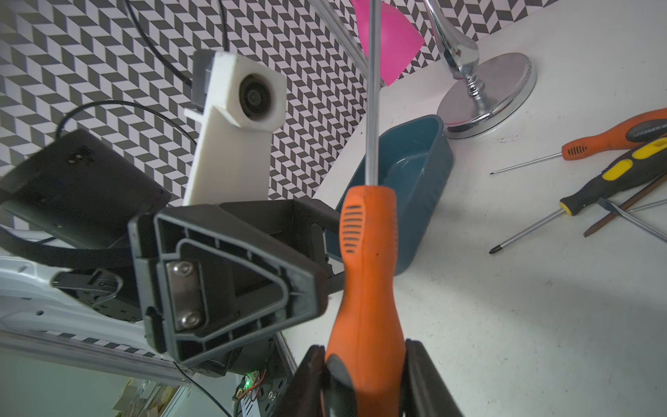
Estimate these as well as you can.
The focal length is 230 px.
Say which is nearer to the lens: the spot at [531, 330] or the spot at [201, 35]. the spot at [531, 330]
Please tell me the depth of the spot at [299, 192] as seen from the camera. approx. 0.672 m
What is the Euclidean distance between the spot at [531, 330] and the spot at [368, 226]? approx. 0.201 m
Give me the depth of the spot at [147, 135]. approx. 0.503 m
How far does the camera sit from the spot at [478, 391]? approx. 0.193 m
